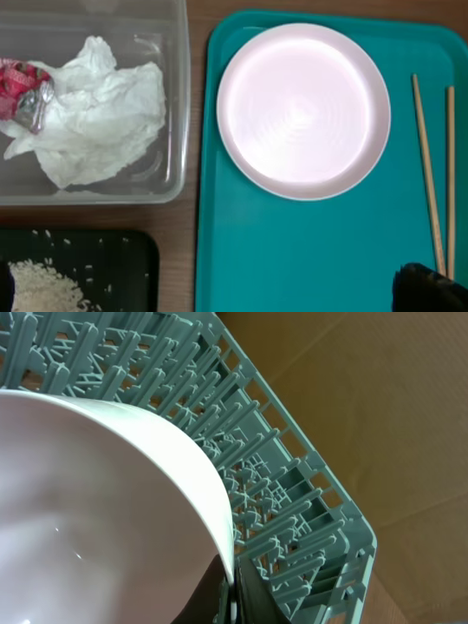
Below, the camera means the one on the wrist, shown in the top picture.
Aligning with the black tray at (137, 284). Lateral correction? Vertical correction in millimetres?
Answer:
69 mm to the left, 238 mm down
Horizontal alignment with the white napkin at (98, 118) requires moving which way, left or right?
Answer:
left
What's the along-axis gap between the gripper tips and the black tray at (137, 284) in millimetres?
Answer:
225 mm
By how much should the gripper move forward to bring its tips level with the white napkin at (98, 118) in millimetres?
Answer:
281 mm
